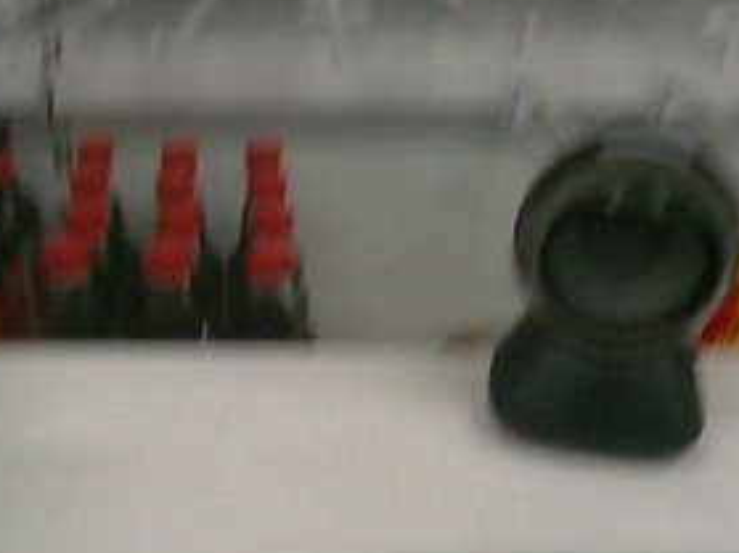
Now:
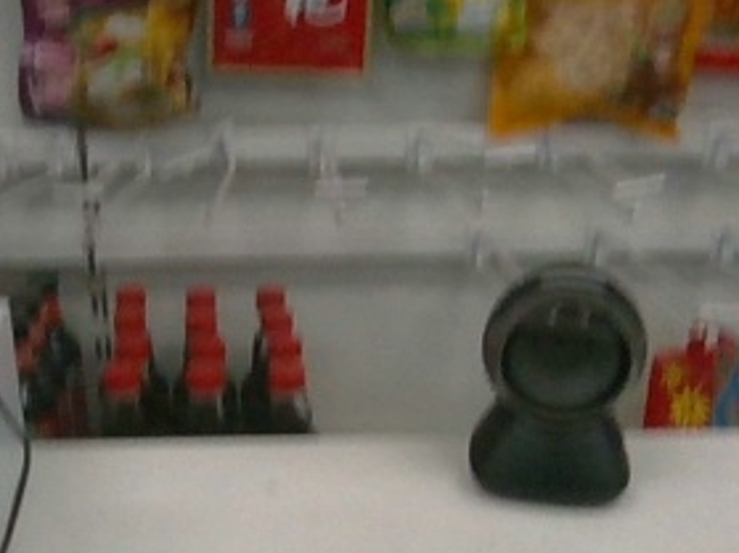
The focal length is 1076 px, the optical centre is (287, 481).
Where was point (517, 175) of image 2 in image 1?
[574, 5]
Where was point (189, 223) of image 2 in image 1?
[167, 59]
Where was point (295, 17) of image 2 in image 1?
out of view
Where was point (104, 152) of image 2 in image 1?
out of view
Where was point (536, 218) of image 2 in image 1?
[594, 61]
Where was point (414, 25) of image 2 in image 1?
out of view
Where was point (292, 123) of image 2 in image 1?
out of view
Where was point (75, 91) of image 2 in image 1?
out of view
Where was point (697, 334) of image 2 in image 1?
out of view
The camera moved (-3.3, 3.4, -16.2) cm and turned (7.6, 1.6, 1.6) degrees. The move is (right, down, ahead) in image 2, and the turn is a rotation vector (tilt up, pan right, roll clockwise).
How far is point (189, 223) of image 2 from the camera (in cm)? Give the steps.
Same point in image 1: (167, 59)
Lens distortion: small
Without the rotation = (167, 59) rotated by (-7.6, -1.6, -1.6) degrees = (133, 219)
Parallax in x = 133 - 189 = -56 px
Pixels from centre = 133 - 287 = -154 px
Depth = (focal length · move right - pixels from centre · move ahead) / parallax = (1076 · (-3.3) - (-154) · (-16.2)) / (-56) = (-3550.8 - 2494.8) / (-56) = -6045.6 / (-56) = 108.0 cm
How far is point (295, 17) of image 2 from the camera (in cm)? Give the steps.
Same point in image 1: out of view, so can't triangulate
Estimated depth ≈ 95.4 cm
